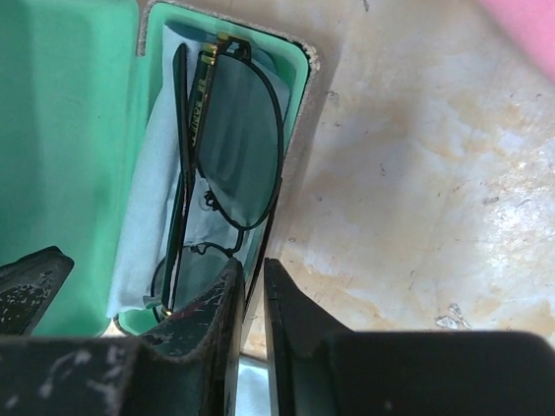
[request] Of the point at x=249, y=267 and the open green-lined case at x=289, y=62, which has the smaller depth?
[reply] The open green-lined case at x=289, y=62.
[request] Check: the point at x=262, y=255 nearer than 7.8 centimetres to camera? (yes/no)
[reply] No.
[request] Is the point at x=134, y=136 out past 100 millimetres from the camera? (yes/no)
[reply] Yes.
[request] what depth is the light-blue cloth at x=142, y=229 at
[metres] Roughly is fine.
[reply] Around 0.15 metres.
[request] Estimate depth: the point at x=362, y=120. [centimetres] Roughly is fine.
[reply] Around 13 centimetres.
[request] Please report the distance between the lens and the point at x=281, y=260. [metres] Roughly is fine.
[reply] Around 0.17 metres.
